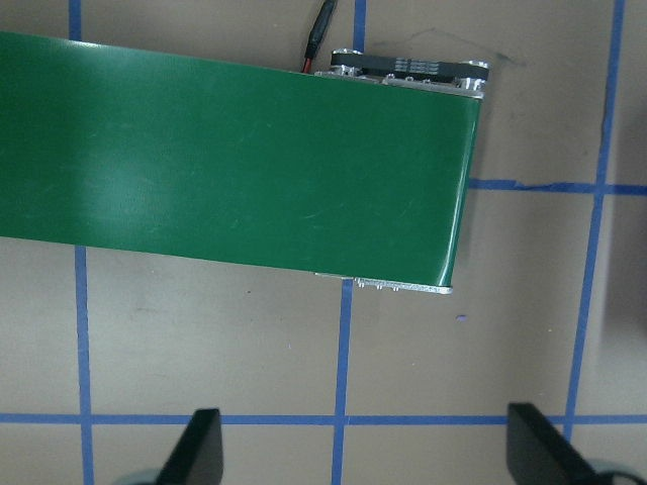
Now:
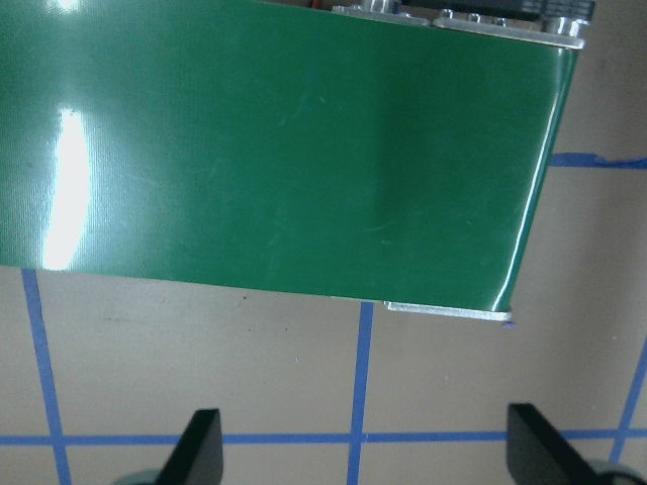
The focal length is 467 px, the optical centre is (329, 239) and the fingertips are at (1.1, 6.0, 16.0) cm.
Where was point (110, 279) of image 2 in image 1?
[143, 273]
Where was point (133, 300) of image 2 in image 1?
[160, 293]
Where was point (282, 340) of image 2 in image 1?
[278, 328]
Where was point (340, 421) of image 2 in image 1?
[325, 404]
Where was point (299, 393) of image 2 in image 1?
[291, 377]
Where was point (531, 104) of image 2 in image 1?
[451, 135]
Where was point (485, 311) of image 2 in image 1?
[431, 286]
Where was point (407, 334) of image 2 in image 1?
[379, 325]
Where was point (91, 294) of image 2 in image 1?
[128, 287]
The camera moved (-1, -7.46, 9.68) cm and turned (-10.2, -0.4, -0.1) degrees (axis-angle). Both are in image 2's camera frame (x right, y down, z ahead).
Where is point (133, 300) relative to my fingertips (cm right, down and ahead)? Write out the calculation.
Same point in image 1: (160, 293)
Lens distortion: small
Without the rotation = (160, 293) rotated by (10.2, 0.4, 0.1) degrees = (164, 209)
Disparity in y = 209 - 300 = -91 px
Pixels from centre = 209 - 239 = -30 px
Depth = (focal length * move down - pixels from centre * move ahead) / disparity = (467 * (-7.46) - (-30) * 9.68) / (-91) = (-3483.82 - (-290.4)) / (-91) = -3193.42 / (-91) = 35.1 cm
Right of the camera = (x - centre x) * depth / focal length = (133 - 329) * 35.1 / 467 = -14.7 cm
Down from the camera = (y - centre y) * depth / focal length = (300 - 239) * 35.1 / 467 = 4.6 cm
From the fingertips = (right, down, depth) - fingertips = (-14.7, 4.6, 35.1) - (1.1, 6.0, 16.0) = (-15.8, -1.4, 19.1) cm
Between the fingers? no
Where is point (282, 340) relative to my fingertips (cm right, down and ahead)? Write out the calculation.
Same point in image 1: (278, 328)
Lens distortion: small
Without the rotation = (278, 328) rotated by (10.2, 0.4, 0.1) degrees = (282, 244)
Disparity in y = 244 - 340 = -96 px
Pixels from centre = 244 - 239 = 5 px
Depth = (focal length * move down - pixels from centre * move ahead) / disparity = (467 * (-7.46) - 5 * 9.68) / (-96) = (-3483.82 - 48.4) / (-96) = -3532.22 / (-96) = 36.8 cm
Right of the camera = (x - centre x) * depth / focal length = (282 - 329) * 36.8 / 467 = -3.7 cm
Down from the camera = (y - centre y) * depth / focal length = (340 - 239) * 36.8 / 467 = 8.0 cm
From the fingertips = (right, down, depth) - fingertips = (-3.7, 8.0, 36.8) - (1.1, 6.0, 16.0) = (-4.8, 2.0, 20.8) cm
Between the fingers? no
